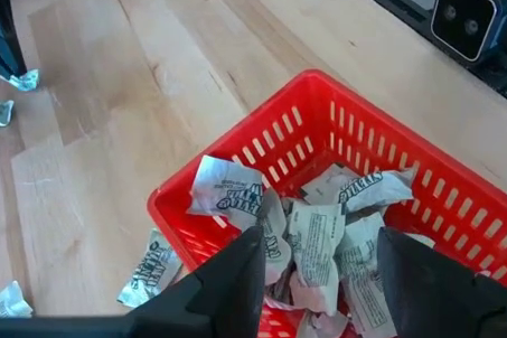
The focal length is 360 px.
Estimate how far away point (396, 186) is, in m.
0.168
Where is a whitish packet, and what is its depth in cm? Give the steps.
Location: (227, 182)
Edge pixels: (194, 182), (261, 203)
Span in the image = √((261 - 194)² + (203 - 182)²) = 70 px
Actual span ≈ 3.7 cm
Distance = focal length × actual span / span in the image = 360 × 3.7 / 70 = 19.0 cm
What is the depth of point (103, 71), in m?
0.319
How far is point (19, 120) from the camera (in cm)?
30.9
